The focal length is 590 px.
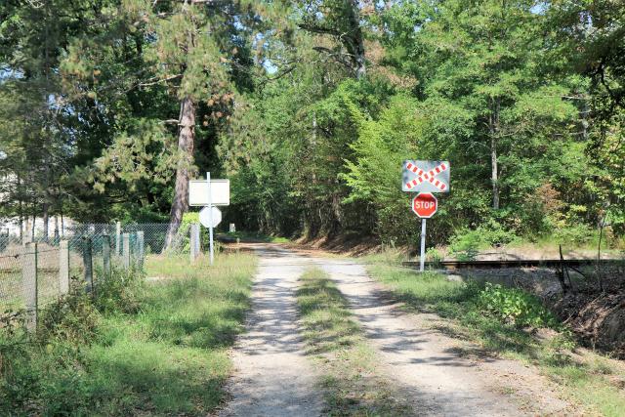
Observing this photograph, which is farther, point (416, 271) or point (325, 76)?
point (325, 76)

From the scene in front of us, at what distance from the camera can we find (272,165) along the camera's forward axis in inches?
2235

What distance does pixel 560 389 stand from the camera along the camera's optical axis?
667cm

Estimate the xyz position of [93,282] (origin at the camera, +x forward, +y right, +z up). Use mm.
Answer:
(10734, -4013, -1359)

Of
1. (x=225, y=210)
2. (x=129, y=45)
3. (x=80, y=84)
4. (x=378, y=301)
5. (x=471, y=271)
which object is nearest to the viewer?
(x=378, y=301)

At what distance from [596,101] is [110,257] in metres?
11.1

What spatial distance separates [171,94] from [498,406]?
83.8 ft

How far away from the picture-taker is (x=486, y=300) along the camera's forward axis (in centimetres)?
1180

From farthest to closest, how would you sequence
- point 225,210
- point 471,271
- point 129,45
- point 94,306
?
point 225,210 → point 129,45 → point 471,271 → point 94,306

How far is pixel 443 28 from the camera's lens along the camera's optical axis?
1013 inches

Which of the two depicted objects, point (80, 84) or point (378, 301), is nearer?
point (378, 301)

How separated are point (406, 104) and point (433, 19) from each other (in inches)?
252

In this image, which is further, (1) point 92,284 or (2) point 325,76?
(2) point 325,76

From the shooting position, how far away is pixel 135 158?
27.7 m

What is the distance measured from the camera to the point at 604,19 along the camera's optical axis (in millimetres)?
10719

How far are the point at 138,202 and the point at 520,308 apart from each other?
32717 mm

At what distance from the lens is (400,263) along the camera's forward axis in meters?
21.5

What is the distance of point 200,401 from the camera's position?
6.31 meters

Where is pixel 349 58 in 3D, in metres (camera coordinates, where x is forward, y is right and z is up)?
(37.38, 2.33, 9.58)

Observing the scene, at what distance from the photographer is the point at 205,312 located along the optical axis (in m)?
11.2

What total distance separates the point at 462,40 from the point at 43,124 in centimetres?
1767

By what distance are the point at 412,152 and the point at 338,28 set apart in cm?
1275

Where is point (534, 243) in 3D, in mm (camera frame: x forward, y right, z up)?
(24188, 9163, -1450)
